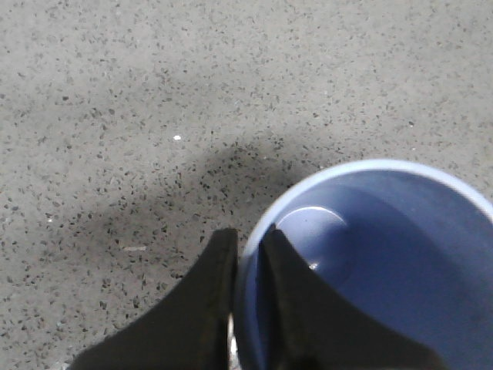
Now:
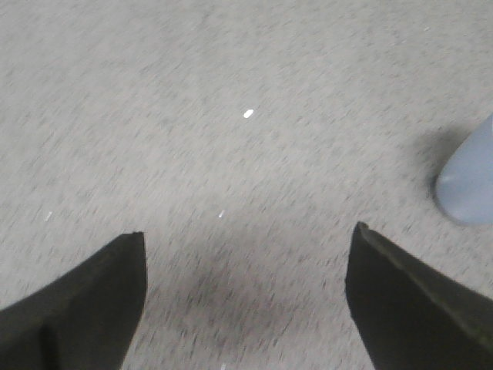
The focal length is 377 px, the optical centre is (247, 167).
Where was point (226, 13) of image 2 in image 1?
out of view
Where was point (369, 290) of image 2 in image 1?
on the gripper
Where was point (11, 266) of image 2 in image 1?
out of view
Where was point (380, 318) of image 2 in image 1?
on the gripper
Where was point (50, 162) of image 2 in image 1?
out of view
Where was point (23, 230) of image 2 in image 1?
out of view
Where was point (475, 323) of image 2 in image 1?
on the gripper
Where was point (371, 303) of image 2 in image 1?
on the gripper
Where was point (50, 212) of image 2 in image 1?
out of view
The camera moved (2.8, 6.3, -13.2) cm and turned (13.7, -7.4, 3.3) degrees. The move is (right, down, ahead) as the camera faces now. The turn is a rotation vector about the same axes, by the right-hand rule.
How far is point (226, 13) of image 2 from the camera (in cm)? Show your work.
In image 1: out of view, so can't triangulate
Depth by eye ≈ 40.8 cm
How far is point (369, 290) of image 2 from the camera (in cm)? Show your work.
In image 1: it moves with the camera, so can't triangulate
Depth by eye ≈ 10.3 cm
